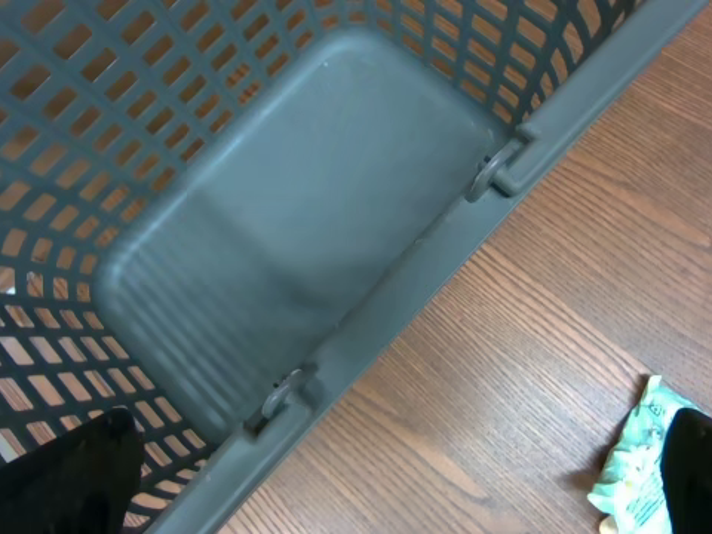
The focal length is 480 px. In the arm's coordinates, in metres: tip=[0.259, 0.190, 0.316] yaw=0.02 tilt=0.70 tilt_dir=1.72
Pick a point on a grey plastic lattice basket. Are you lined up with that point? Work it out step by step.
Grey plastic lattice basket: at (214, 175)
Where the gripper would land, going straight down: (417, 397)
Error right in the image ≈ -0.188 m
Error up in the image ≈ 0.200 m
Image right, in the arm's axes = (cos(yaw), sin(yaw)) = (cos(0.02), sin(0.02)) = (1.000, 0.020)
Image up, in the arm's axes = (-sin(yaw), cos(yaw)) = (-0.020, 1.000)
Move = error right × image right + error up × image up = -0.188 × (1.000, 0.020) + 0.200 × (-0.020, 1.000) = (-0.192, 0.196) m
New position = tip + move = (0.259, 0.190) + (-0.192, 0.196) = (0.067, 0.386) m
Length of the move = √((-0.192)² + 0.196²) = 0.274 m
Lined up (within 0.02 m)? 0.274 ≥ 0.02, so no
